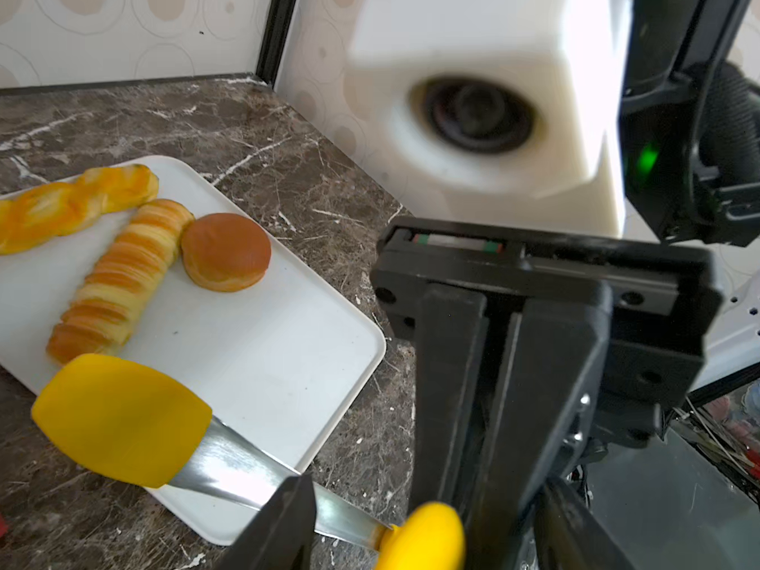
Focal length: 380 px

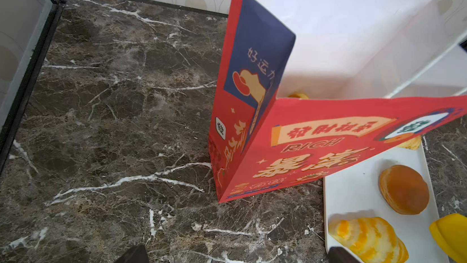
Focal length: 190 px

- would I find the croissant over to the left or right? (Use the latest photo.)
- Right.
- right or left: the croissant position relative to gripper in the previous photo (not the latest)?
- Left.
